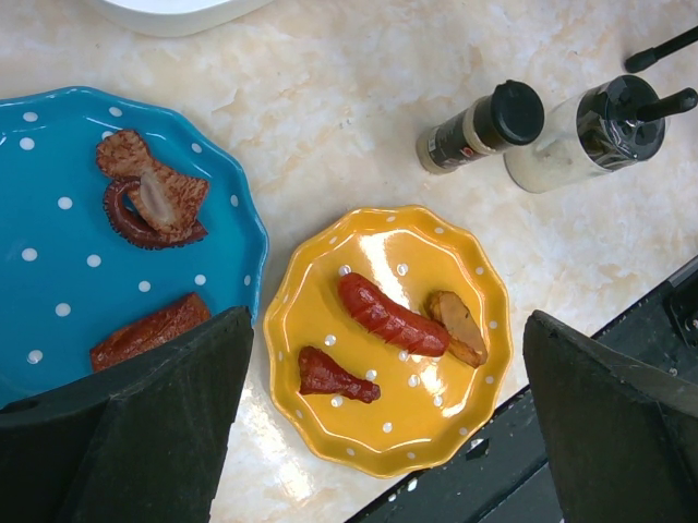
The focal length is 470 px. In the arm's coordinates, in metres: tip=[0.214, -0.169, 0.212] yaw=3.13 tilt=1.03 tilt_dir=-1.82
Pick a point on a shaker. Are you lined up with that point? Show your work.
Shaker: at (604, 128)
Where the gripper would land if it went straight down: (284, 319)
Offset right in the picture ≈ 0.196 m
Offset up in the picture ≈ 0.129 m
Picture right, in the arm's axes = (cos(yaw), sin(yaw)) = (cos(3.13), sin(3.13)) = (-1.000, 0.012)
Picture up, in the arm's axes = (-sin(yaw), cos(yaw)) = (-0.012, -1.000)
Move = offset right × picture right + offset up × picture up = 0.196 × (-1.000, 0.012) + 0.129 × (-0.012, -1.000) = (-0.198, -0.127) m
Target = tip + move = (0.214, -0.169) + (-0.198, -0.127) = (0.016, -0.296) m
Distance to move = √((-0.198)² + (-0.127)²) = 0.235 m
Lined up (within 0.02 m)? 0.235 ≥ 0.02, so no
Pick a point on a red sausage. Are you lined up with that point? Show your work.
Red sausage: at (399, 326)
Where the gripper would land if it went straight down: (284, 319)
Offset right in the picture ≈ 0.076 m
Offset up in the picture ≈ -0.005 m
Picture right, in the arm's axes = (cos(yaw), sin(yaw)) = (cos(3.13), sin(3.13)) = (-1.000, 0.012)
Picture up, in the arm's axes = (-sin(yaw), cos(yaw)) = (-0.012, -1.000)
Move = offset right × picture right + offset up × picture up = 0.076 × (-1.000, 0.012) + (-0.005) × (-0.012, -1.000) = (-0.076, 0.006) m
Target = tip + move = (0.214, -0.169) + (-0.076, 0.006) = (0.138, -0.163) m
Distance to move = √((-0.076)² + 0.006²) = 0.076 m
Lined up (within 0.02 m)? 0.076 ≥ 0.02, so no
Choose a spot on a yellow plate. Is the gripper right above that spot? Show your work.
Yellow plate: at (399, 435)
Where the gripper would land if it went straight down: (284, 319)
Offset right in the picture ≈ 0.090 m
Offset up in the picture ≈ -0.087 m
Picture right, in the arm's axes = (cos(yaw), sin(yaw)) = (cos(3.13), sin(3.13)) = (-1.000, 0.012)
Picture up, in the arm's axes = (-sin(yaw), cos(yaw)) = (-0.012, -1.000)
Move = offset right × picture right + offset up × picture up = 0.090 × (-1.000, 0.012) + (-0.087) × (-0.012, -1.000) = (-0.089, 0.088) m
Target = tip + move = (0.214, -0.169) + (-0.089, 0.088) = (0.125, -0.081) m
Distance to move = √((-0.089)² + 0.088²) = 0.125 m
Lined up (within 0.02 m)? 0.125 ≥ 0.02, so no
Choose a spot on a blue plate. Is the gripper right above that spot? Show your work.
Blue plate: at (33, 280)
Where the gripper would land if it went straight down: (284, 319)
Offset right in the picture ≈ -0.147 m
Offset up in the picture ≈ 0.021 m
Picture right, in the arm's axes = (cos(yaw), sin(yaw)) = (cos(3.13), sin(3.13)) = (-1.000, 0.012)
Picture up, in the arm's axes = (-sin(yaw), cos(yaw)) = (-0.012, -1.000)
Move = offset right × picture right + offset up × picture up = -0.147 × (-1.000, 0.012) + 0.021 × (-0.012, -1.000) = (0.147, -0.023) m
Target = tip + move = (0.214, -0.169) + (0.147, -0.023) = (0.361, -0.192) m
Distance to move = √(0.147² + (-0.023)²) = 0.149 m
Lined up (within 0.02 m)? 0.149 ≥ 0.02, so no
